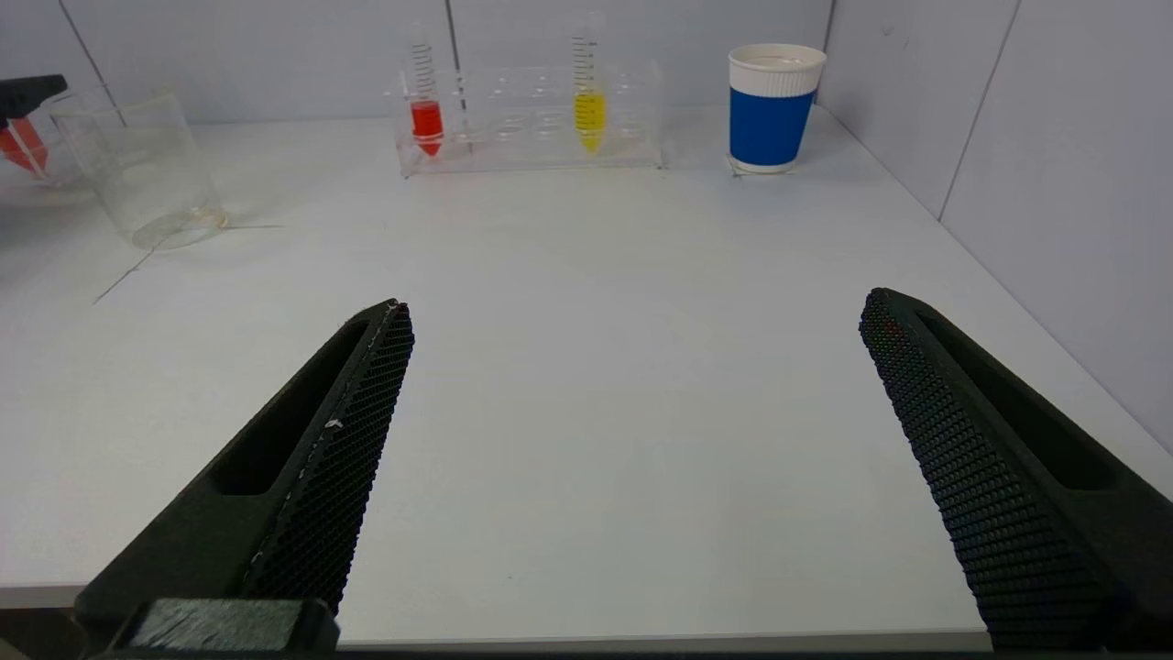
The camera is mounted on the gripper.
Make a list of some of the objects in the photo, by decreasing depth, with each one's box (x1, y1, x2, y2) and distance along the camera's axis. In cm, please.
1. clear test tube rack: [390, 61, 663, 178]; 62.8 cm
2. tube with red liquid: [409, 25, 444, 157]; 53.0 cm
3. tube with yellow liquid: [571, 12, 607, 154]; 52.4 cm
4. blue and white cup: [729, 44, 826, 173]; 46.8 cm
5. clear plastic beaker: [49, 84, 226, 250]; 40.8 cm

